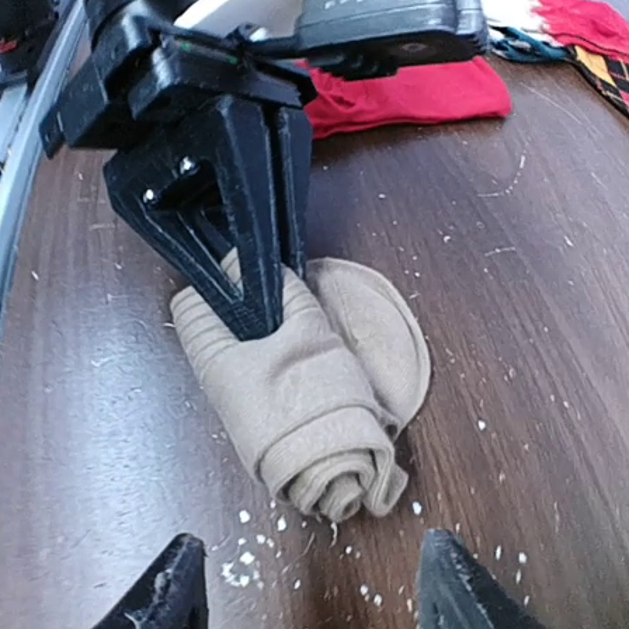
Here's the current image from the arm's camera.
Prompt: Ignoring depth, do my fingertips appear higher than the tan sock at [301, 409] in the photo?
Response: No.

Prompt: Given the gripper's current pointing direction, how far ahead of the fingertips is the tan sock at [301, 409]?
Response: 0.048 meters more.

